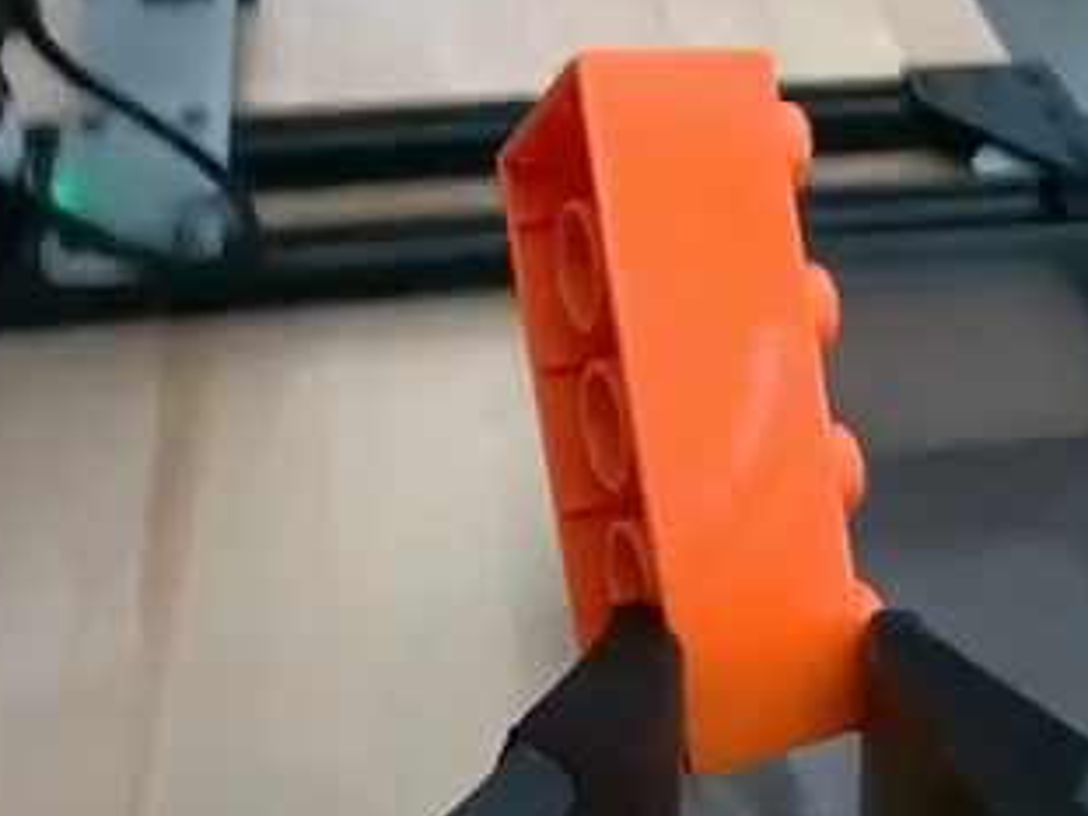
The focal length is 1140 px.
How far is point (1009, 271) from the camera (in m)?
0.377
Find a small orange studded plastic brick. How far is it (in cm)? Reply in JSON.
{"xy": [694, 400], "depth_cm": 10.0}
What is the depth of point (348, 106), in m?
0.378
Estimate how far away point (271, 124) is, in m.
0.368
